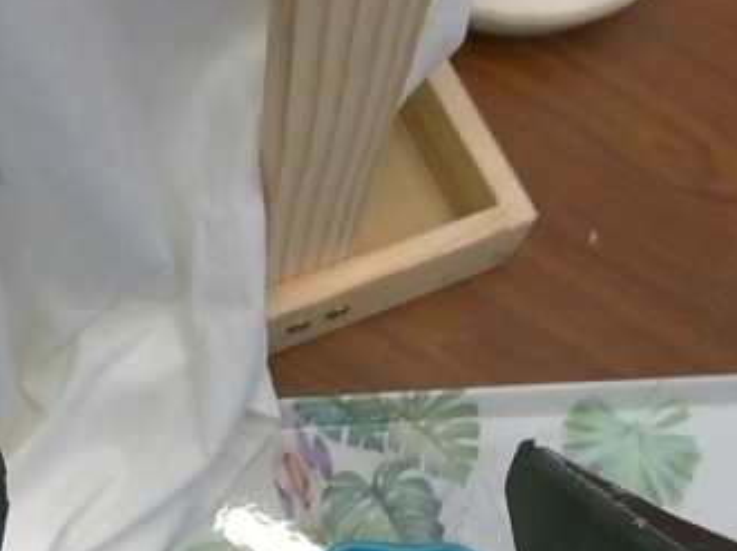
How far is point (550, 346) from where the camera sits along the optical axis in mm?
475

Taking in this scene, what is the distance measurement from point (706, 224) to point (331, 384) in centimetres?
23.5

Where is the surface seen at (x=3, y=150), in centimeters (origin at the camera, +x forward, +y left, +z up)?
(24.1, 10.3, 3.6)

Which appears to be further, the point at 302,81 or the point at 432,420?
the point at 432,420

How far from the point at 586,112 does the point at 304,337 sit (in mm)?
223

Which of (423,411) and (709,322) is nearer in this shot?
(423,411)

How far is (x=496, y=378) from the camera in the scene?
46.3 centimetres

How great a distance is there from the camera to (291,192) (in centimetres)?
33.7

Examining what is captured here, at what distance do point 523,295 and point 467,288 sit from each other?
30 mm

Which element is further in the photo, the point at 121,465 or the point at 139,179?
the point at 121,465

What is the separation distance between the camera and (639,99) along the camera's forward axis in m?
0.550

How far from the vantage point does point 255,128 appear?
321mm

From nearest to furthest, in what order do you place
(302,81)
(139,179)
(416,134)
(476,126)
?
(302,81) → (139,179) → (476,126) → (416,134)

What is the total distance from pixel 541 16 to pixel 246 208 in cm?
27.1

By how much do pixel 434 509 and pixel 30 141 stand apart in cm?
27.0

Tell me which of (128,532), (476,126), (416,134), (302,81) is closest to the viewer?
(302,81)

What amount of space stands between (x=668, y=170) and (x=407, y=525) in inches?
10.25

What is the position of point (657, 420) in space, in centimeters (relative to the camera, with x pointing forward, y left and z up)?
(46.2, -14.6, -7.5)

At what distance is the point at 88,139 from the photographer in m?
0.251

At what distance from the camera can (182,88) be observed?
1.092 feet

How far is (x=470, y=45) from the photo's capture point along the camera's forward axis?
54.7 cm

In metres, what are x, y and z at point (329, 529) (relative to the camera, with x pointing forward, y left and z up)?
(0.412, 0.019, -0.121)

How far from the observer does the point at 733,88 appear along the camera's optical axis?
56.3 centimetres
